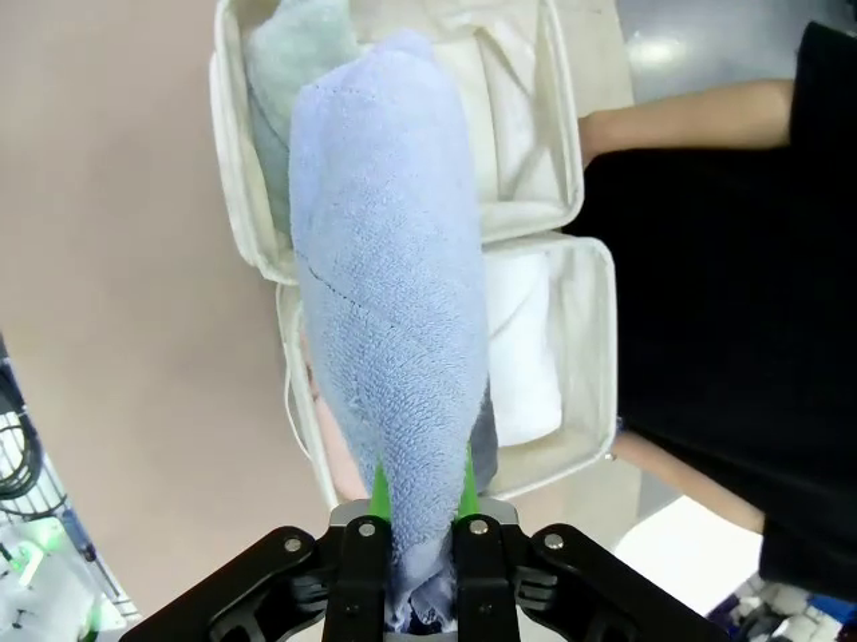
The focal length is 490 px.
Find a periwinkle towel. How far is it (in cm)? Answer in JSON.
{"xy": [384, 210], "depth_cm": 15.0}
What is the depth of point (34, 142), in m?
0.315
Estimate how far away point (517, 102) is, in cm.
44.6
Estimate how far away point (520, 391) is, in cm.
47.6
